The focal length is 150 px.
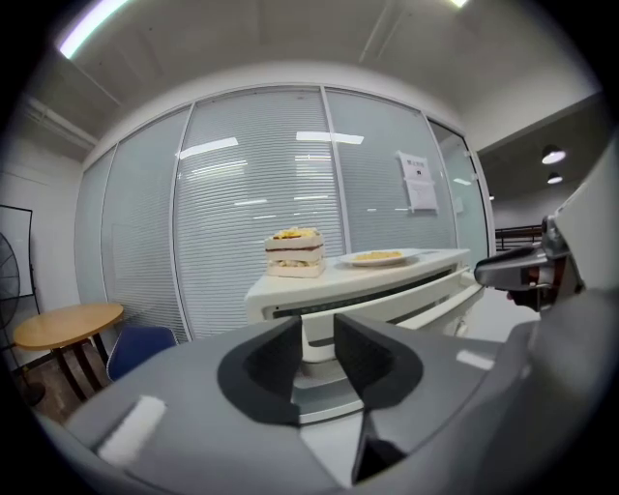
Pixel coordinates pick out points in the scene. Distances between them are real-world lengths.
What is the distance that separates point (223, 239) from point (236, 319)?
477 millimetres

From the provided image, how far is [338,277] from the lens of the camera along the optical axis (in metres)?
0.176

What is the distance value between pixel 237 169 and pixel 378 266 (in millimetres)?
919

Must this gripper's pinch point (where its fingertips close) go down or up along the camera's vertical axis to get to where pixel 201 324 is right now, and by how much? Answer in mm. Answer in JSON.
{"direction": "down", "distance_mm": 439}

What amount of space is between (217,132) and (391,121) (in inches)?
53.25

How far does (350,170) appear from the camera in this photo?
84.4 centimetres

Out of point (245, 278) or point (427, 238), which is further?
point (427, 238)

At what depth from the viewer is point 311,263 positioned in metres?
0.193

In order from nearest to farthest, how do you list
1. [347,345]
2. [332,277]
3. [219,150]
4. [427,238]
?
[347,345] → [332,277] → [219,150] → [427,238]

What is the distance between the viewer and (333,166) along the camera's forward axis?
82.9 centimetres

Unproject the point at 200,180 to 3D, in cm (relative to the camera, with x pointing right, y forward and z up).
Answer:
(-68.6, 72.7, 41.0)

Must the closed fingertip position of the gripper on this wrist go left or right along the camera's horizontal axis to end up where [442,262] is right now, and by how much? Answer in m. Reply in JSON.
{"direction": "right", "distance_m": 0.207}

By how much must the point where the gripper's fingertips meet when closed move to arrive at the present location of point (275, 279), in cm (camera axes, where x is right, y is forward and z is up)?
(-5.8, 8.3, 0.7)

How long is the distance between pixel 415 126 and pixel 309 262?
1670 millimetres

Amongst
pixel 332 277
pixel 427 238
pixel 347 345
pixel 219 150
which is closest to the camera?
pixel 347 345

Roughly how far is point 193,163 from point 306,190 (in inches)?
30.45

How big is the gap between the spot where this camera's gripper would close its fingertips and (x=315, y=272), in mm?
82

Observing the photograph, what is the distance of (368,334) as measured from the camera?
75mm

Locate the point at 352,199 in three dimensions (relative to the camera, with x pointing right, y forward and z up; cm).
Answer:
(25.1, 84.3, 28.5)

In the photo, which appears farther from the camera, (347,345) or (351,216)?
(351,216)

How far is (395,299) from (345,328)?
89mm

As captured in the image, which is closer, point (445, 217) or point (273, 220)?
point (273, 220)

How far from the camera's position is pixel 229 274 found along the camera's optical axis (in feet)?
2.457

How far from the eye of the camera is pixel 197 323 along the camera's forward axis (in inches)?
28.19

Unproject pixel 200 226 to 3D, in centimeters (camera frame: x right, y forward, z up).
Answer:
(-64.9, 72.8, 11.5)

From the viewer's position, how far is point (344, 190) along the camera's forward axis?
83.6 centimetres

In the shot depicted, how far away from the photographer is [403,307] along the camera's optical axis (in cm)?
14.9
